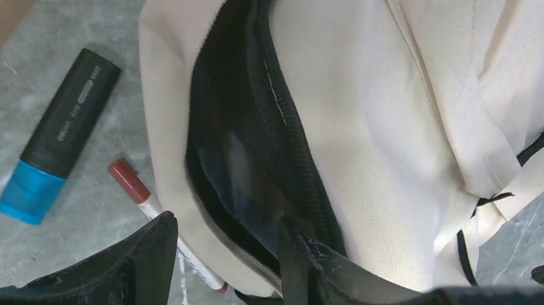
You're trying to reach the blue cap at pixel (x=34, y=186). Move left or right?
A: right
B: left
B
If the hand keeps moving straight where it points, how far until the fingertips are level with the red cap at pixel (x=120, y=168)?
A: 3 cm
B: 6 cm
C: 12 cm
B
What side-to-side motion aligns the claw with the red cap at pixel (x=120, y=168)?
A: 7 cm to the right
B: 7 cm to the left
B
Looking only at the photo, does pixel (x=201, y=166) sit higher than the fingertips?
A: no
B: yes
B
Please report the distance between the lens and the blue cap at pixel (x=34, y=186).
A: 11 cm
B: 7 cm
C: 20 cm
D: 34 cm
C
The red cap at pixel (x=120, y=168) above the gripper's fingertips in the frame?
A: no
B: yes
B
